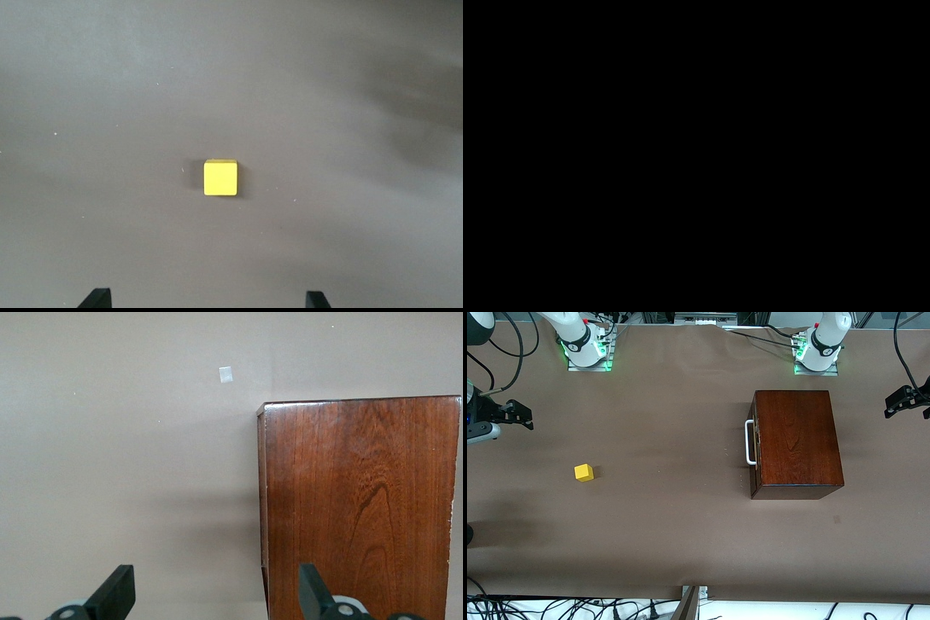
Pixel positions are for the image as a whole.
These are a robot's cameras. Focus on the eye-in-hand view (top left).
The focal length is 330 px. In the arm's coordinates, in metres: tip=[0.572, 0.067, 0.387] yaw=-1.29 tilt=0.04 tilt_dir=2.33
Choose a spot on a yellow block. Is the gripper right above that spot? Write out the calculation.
Yellow block: pixel (220, 178)
Going straight down, the gripper lands at: (233, 187)
Gap right in the image ≈ -0.019 m
Gap up in the image ≈ 0.014 m
Image right, in the arm's axes = (cos(yaw), sin(yaw)) = (cos(-1.29), sin(-1.29)) = (0.277, -0.961)
Image up, in the arm's axes = (-sin(yaw), cos(yaw)) = (0.961, 0.277)
Move = gap right × image right + gap up × image up = -0.019 × (0.277, -0.961) + 0.014 × (0.961, 0.277) = (0.008, 0.022) m
Target = tip + move = (0.572, 0.067) + (0.008, 0.022) = (0.580, 0.089) m
Distance to move = √(0.008² + 0.022²) = 0.023 m
Lined up (within 0.02 m)? 0.023 ≥ 0.02, so no
